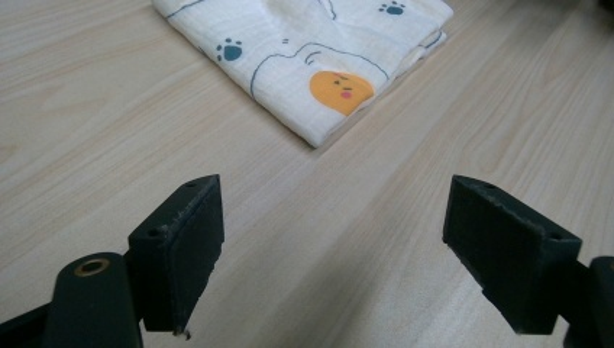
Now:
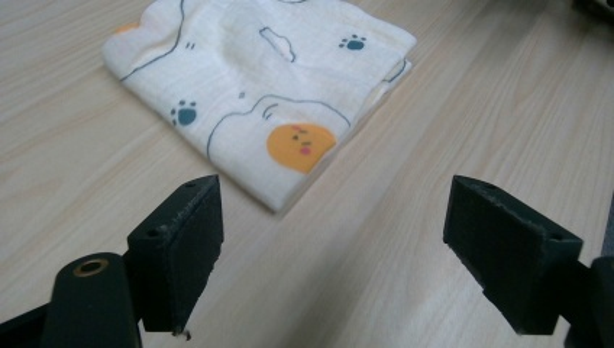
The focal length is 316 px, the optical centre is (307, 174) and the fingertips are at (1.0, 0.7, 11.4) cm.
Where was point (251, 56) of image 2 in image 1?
[296, 6]
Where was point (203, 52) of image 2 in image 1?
[248, 1]
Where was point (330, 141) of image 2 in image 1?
[369, 91]
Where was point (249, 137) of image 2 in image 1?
[293, 76]
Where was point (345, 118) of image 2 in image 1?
[384, 72]
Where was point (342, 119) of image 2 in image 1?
[381, 73]
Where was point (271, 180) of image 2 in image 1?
[313, 116]
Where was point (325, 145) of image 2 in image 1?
[364, 93]
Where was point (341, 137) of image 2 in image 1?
[379, 89]
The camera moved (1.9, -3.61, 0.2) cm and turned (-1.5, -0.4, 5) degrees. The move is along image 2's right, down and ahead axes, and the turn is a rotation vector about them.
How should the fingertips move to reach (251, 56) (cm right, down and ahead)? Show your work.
Same point in image 1: (296, 6)
Lens distortion: small
Corrected for the turn = (296, 6) rotated by (1.5, 0.4, -5) degrees = (283, -3)
Shift in y = -3 - 56 = -59 px
Pixels from centre = -3 - 174 = -177 px
Depth = (focal length * move down - pixels from centre * move ahead) / shift = (316 * (-3.61) - (-177) * 0.2) / (-59) = (-1140.76 - (-35.4)) / (-59) = -1105.36 / (-59) = 18.7 cm
Right of the camera = (x - centre x) * depth / focal length = (251 - 307) * 18.7 / 316 = -3.3 cm
Down from the camera = (y - centre y) * depth / focal length = (56 - 174) * 18.7 / 316 = -7.0 cm
From the fingertips = (right, down, depth) - fingertips = (-3.3, -7.0, 18.7) - (1.0, 0.7, 11.4) = (-4.3, -7.7, 7.3) cm
Is that point where the fingertips would close? no
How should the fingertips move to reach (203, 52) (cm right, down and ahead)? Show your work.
Same point in image 1: (248, 1)
Lens distortion: small
Corrected for the turn = (248, 1) rotated by (1.5, 0.4, -5) degrees = (234, -4)
Shift in y = -4 - 52 = -56 px
Pixels from centre = -4 - 174 = -178 px
Depth = (focal length * move down - pixels from centre * move ahead) / shift = (316 * (-3.61) - (-178) * 0.2) / (-56) = (-1140.76 - (-35.6)) / (-56) = -1105.16 / (-56) = 19.7 cm
Right of the camera = (x - centre x) * depth / focal length = (203 - 307) * 19.7 / 316 = -6.5 cm
Down from the camera = (y - centre y) * depth / focal length = (52 - 174) * 19.7 / 316 = -7.6 cm
From the fingertips = (right, down, depth) - fingertips = (-6.5, -7.6, 19.7) - (1.0, 0.7, 11.4) = (-7.5, -8.3, 8.3) cm
Is that point where the fingertips would close? no
